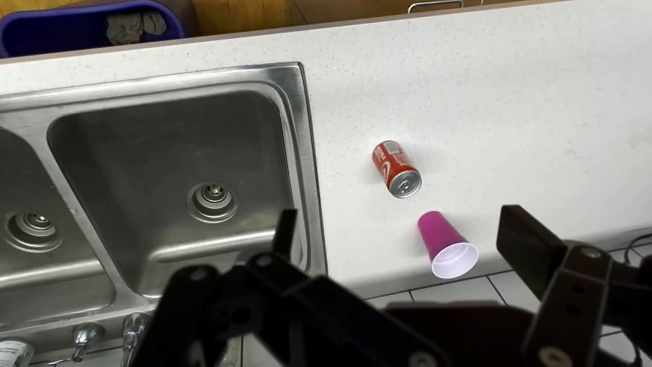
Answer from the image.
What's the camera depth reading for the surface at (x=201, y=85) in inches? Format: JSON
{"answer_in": 21.0}
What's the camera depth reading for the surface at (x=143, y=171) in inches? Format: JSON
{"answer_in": 29.7}
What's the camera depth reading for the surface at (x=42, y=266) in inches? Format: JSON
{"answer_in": 33.5}
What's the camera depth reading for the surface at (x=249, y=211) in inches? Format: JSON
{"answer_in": 33.5}
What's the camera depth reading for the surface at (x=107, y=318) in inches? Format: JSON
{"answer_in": 31.7}
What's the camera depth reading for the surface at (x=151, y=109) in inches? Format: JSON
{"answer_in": 26.9}
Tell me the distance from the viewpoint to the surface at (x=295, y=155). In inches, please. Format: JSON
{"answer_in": 24.9}
